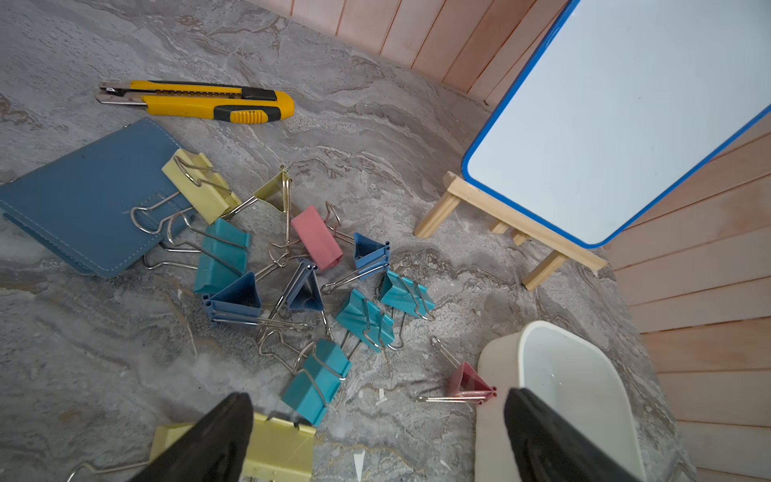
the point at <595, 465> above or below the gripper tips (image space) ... below
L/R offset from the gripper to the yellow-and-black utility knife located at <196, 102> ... left 16 cm
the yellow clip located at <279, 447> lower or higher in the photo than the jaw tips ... lower
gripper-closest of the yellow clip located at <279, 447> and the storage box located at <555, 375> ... the yellow clip
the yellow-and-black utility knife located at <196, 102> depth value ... 24 cm
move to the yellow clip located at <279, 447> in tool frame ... left 7 cm / down 10 cm / forward 4 cm
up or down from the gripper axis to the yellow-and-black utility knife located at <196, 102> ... up
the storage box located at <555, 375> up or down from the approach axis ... down
